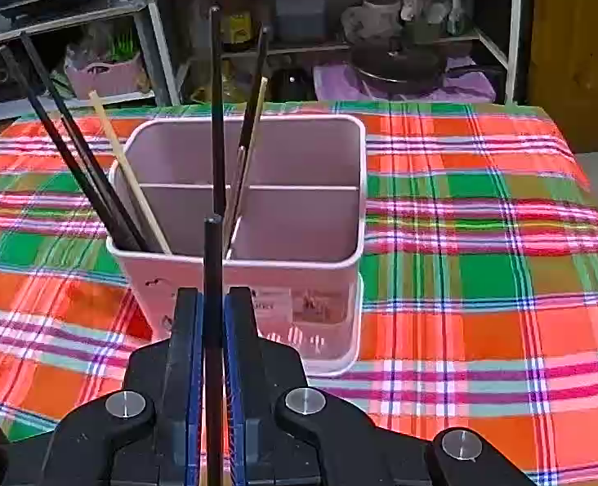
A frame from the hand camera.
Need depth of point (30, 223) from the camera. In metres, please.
0.46 metres.

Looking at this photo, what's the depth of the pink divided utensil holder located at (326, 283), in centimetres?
27 centimetres.

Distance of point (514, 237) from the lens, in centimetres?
40 centimetres.

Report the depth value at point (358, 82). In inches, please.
57 inches.

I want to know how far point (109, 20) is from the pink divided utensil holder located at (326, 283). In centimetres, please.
128 centimetres.

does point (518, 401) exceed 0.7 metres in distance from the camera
No.

